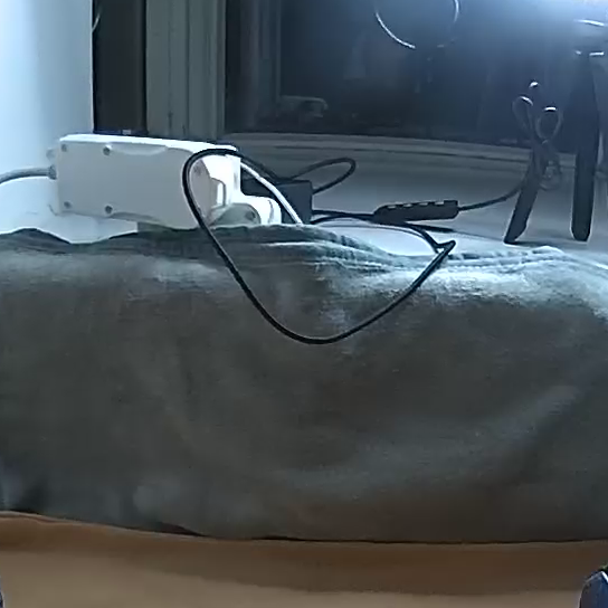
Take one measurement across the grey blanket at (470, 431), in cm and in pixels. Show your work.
Real size ≈ 17.7 cm
Endpoints: (465, 540), (479, 253)
Size in the image = √((479 − 465)² + (540 − 253)²) = 287 px
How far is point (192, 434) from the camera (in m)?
0.416
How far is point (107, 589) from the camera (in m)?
0.404
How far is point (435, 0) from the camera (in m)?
1.014
